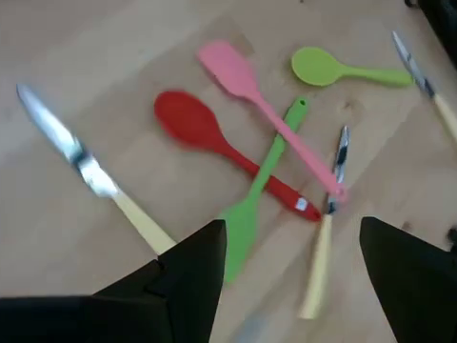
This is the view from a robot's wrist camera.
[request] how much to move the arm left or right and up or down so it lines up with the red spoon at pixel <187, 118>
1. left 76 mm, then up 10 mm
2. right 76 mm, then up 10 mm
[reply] 1
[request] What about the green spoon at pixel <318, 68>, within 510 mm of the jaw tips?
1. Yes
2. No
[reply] 1
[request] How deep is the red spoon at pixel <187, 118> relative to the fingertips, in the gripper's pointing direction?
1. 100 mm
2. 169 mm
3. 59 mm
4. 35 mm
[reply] 2
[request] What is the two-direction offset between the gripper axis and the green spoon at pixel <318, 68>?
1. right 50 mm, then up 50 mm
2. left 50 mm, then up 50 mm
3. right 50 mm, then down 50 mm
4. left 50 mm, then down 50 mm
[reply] 1
